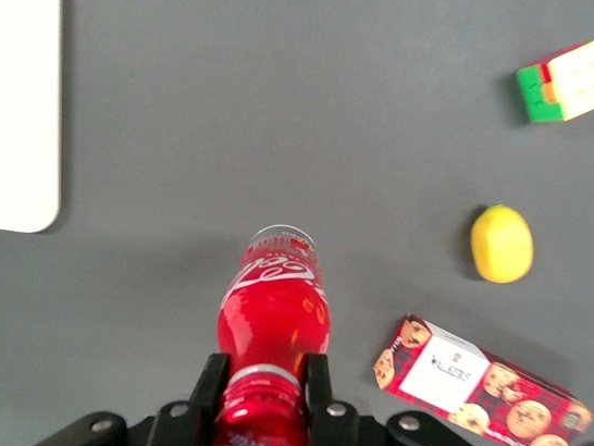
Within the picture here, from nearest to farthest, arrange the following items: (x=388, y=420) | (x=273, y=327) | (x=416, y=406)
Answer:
(x=388, y=420) → (x=273, y=327) → (x=416, y=406)

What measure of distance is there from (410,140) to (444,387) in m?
0.27

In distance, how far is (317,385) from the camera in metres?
0.12

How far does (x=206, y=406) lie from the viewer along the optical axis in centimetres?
11.7

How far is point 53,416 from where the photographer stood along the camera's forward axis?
0.49 m

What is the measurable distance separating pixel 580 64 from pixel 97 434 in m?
0.46

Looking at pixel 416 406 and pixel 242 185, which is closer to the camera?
pixel 242 185

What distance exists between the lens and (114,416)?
4.09 inches

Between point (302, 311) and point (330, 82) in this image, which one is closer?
point (302, 311)

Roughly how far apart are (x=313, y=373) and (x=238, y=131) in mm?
339

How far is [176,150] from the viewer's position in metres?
0.43

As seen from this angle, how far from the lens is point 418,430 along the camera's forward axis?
9.7cm

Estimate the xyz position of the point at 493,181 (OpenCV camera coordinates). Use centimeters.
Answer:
(21.1, -4.5, 45.4)

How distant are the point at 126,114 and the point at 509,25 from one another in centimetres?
39.5

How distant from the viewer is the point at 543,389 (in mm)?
467

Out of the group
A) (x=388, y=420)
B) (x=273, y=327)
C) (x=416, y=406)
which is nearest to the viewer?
(x=388, y=420)

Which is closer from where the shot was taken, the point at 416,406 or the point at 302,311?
the point at 302,311

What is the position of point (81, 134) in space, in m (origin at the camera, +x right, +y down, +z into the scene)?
(-0.222, -0.091, 0.426)

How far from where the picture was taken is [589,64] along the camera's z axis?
380 mm

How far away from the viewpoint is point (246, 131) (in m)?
0.43

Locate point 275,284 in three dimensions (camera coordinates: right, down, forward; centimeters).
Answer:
(-1.0, 2.8, 18.9)

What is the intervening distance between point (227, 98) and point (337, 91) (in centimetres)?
11.1

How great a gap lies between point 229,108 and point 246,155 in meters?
0.05
